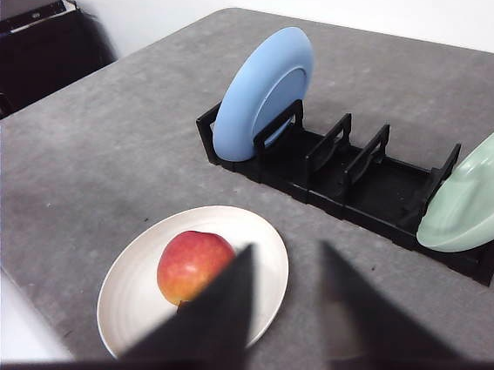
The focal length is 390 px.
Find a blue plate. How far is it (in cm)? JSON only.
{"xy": [274, 77], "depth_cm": 46.3}
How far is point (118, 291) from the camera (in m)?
0.428
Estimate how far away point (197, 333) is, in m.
0.074
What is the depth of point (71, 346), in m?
0.404
